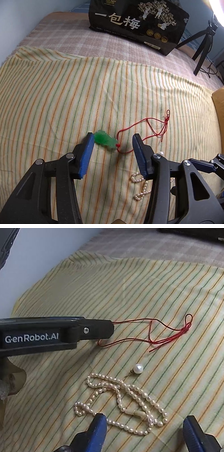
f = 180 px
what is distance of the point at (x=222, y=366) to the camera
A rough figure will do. 12 centimetres
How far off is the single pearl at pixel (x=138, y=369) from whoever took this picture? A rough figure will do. 15 centimetres
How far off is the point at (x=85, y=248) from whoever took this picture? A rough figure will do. 40 centimetres
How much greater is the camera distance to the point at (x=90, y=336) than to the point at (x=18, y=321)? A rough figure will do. 7 centimetres
